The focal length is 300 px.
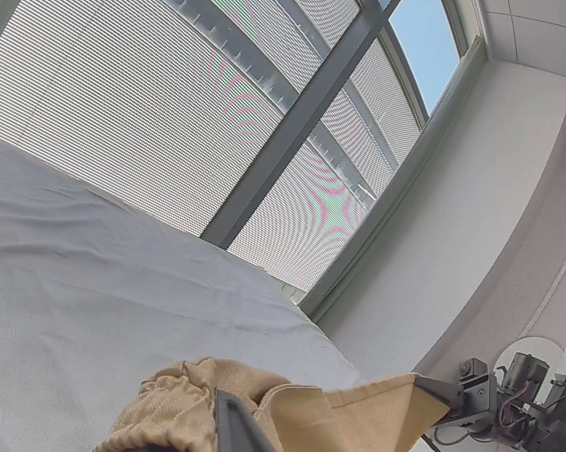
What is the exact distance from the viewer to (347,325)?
215.9 centimetres

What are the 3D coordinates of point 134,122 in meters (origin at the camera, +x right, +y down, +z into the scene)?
(-0.590, -0.437, 1.104)

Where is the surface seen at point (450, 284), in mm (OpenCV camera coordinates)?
(1138, 376, 1977)

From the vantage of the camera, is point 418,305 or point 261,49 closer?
point 261,49

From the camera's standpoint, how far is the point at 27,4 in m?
0.626

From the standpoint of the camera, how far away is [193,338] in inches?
22.69

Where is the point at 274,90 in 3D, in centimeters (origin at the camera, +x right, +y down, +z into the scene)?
(-2.0, -70.0, 152.0)

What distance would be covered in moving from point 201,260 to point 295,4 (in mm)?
1337

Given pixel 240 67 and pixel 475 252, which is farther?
pixel 475 252

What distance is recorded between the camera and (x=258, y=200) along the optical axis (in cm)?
159.8

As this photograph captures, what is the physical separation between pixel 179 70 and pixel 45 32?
0.549 metres

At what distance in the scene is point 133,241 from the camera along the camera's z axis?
2.668ft

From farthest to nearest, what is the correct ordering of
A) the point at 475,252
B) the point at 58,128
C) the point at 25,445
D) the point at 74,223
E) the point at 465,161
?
the point at 465,161 > the point at 475,252 > the point at 58,128 > the point at 74,223 > the point at 25,445

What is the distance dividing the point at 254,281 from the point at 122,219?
2.271 feet

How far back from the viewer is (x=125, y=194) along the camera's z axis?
121.3 centimetres

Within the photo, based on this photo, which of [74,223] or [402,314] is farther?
[402,314]

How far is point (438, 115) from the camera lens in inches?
89.13

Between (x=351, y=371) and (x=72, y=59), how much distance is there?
1.595m

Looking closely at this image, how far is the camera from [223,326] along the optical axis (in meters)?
0.725

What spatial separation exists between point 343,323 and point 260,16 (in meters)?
1.973

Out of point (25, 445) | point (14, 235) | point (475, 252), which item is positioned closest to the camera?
point (25, 445)

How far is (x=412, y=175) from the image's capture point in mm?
2212

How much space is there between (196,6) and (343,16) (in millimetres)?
934
